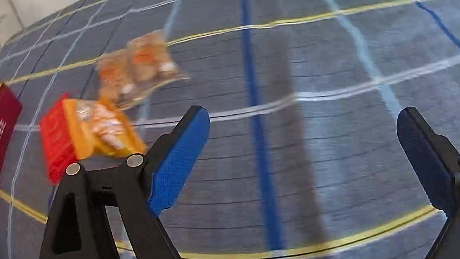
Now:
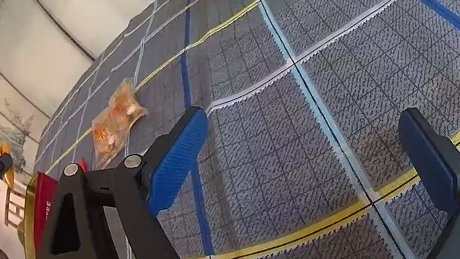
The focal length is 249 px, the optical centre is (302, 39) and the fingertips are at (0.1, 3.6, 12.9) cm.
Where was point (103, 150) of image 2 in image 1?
[111, 97]
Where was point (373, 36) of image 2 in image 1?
[445, 82]
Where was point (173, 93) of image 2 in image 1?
[228, 67]
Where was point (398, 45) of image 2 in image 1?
out of view
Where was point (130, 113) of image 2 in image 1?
[163, 70]
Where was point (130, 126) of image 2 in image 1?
[159, 85]
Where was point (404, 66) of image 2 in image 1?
out of view
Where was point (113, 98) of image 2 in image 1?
[136, 44]
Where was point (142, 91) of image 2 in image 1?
[179, 49]
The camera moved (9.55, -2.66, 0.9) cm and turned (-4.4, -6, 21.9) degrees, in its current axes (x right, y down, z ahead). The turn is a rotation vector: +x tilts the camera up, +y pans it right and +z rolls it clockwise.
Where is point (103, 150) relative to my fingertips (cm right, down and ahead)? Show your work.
Match in image 1: (111, 97)
Lens distortion: too large to triangulate
Depth by eye ~ 19.6 cm
Right of the camera ~ -22.8 cm
Down from the camera ~ 12.8 cm
Offset = (right, down, depth) - fingertips = (-22.8, 12.8, 19.6) - (0.1, 3.6, 12.9) = (-22.9, 9.2, 6.7) cm
Between the fingers? no
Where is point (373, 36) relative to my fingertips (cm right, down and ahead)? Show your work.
Match in image 1: (445, 82)
Lens distortion: too large to triangulate
Depth by eye ~ 16.3 cm
Right of the camera ~ 4.8 cm
Down from the camera ~ -0.2 cm
Offset = (right, down, depth) - fingertips = (4.8, -0.2, 16.3) - (0.1, 3.6, 12.9) = (4.7, -3.8, 3.4) cm
Between the fingers? no
